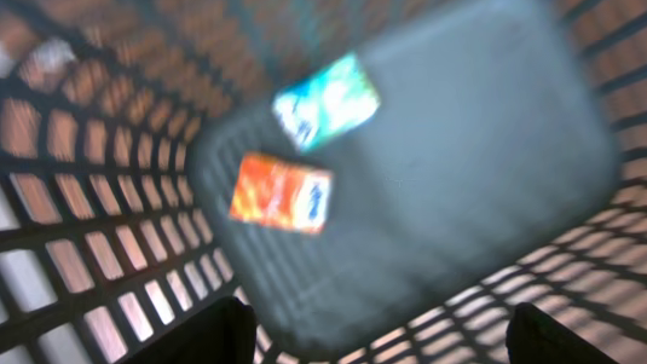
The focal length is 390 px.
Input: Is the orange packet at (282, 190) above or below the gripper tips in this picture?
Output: above
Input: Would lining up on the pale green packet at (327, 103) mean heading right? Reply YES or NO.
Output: NO
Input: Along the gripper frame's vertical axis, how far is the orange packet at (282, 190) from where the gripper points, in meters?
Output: 0.074 meters down
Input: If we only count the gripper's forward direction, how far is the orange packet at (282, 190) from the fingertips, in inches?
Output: approx. 8.3 inches
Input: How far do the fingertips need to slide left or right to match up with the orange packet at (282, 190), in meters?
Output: 0.077 meters left
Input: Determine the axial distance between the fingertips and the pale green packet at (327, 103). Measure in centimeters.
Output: approx. 24.8 centimeters
